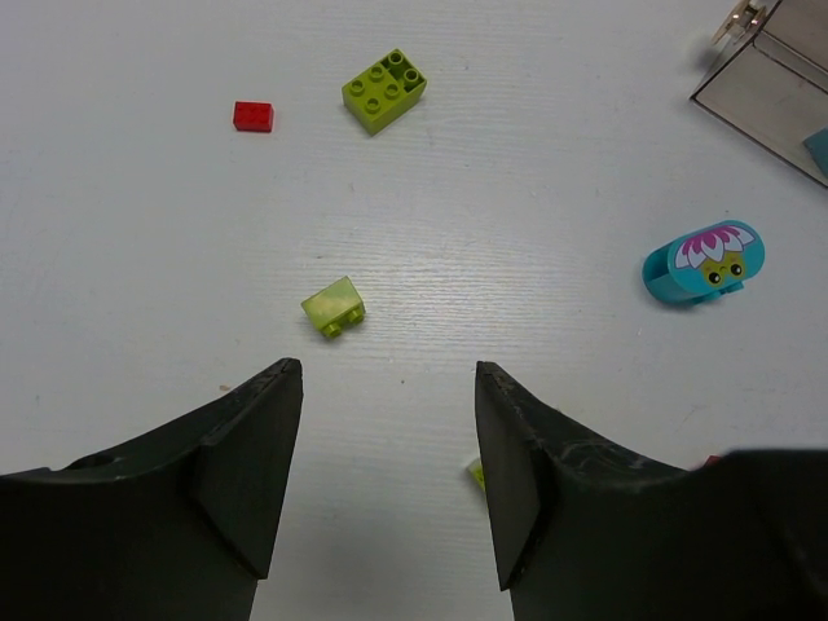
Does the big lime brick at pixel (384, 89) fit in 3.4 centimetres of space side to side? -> No.
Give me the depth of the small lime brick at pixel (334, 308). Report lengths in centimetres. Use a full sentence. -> From the lens, the small lime brick at pixel (334, 308) is about 29.4 centimetres away.
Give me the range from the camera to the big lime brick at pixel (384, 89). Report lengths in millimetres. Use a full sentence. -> The z-distance from the camera to the big lime brick at pixel (384, 89) is 326 millimetres.
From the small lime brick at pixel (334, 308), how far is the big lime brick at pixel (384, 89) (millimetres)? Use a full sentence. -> A string stretched from the small lime brick at pixel (334, 308) to the big lime brick at pixel (384, 89) would measure 148 millimetres.
